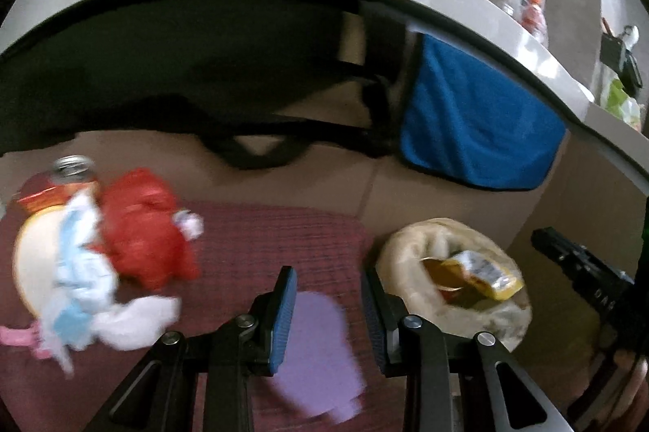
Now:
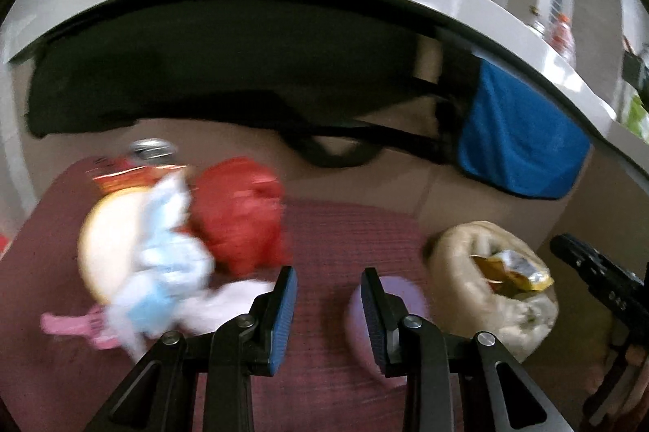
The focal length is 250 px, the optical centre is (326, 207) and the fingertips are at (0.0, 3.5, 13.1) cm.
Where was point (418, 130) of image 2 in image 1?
[348, 119]
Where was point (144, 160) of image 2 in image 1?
[64, 177]
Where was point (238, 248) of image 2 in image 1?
[138, 263]
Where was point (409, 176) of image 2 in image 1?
[346, 173]
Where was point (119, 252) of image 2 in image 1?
[43, 269]
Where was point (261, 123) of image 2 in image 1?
[179, 128]
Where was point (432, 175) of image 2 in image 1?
[372, 170]
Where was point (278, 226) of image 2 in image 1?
[179, 239]
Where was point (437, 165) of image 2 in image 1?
[374, 158]
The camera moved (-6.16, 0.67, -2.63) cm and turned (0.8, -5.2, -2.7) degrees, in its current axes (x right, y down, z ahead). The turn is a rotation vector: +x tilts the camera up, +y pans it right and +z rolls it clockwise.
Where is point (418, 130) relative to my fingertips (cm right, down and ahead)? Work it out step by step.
Same point in image 1: (348, 119)
Lens distortion: too large to triangulate
Depth by eye ~ 29.6 cm
Right of the camera ~ 11.9 cm
Down from the camera ~ -10.0 cm
Offset = (right, down, depth) - fingertips = (11.9, -10.0, 29.6) - (0.0, 3.5, 13.1) = (11.9, -13.5, 16.5) cm
Would the fingertips close on that exact spot? no
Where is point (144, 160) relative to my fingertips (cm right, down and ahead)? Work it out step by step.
Same point in image 1: (64, 177)
Lens distortion: too large to triangulate
Depth by eye ~ 16.9 cm
Right of the camera ~ -15.4 cm
Down from the camera ~ -4.0 cm
Offset = (right, down, depth) - fingertips = (-15.4, -4.0, 16.9) - (0.0, 3.5, 13.1) = (-15.4, -7.5, 3.8) cm
Would the fingertips close on that exact spot? no
